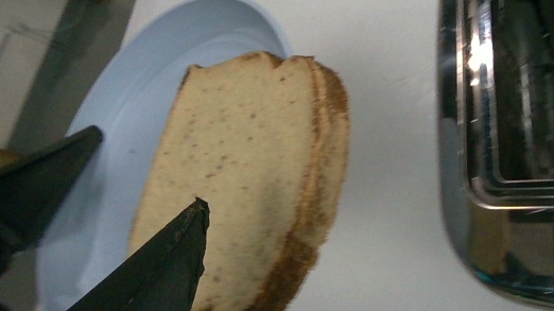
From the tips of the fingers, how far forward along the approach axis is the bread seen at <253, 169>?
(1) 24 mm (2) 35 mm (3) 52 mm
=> 3
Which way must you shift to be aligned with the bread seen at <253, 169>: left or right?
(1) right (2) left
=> 2
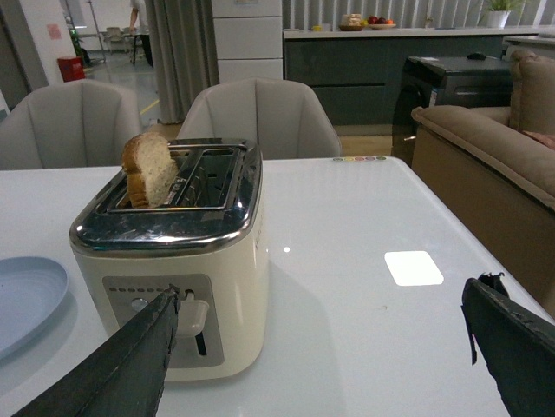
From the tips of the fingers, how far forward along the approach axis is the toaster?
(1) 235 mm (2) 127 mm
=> 2
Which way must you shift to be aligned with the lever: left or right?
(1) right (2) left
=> 2
